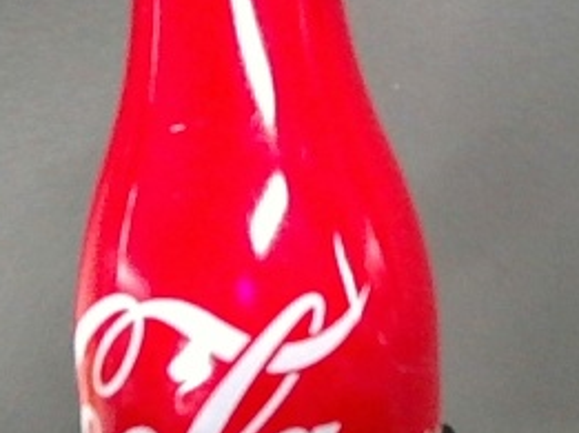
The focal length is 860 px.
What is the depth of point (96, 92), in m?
0.26
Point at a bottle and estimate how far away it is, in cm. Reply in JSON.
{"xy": [260, 378], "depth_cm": 9.8}
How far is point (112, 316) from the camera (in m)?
0.10
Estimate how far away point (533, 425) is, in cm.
27.9
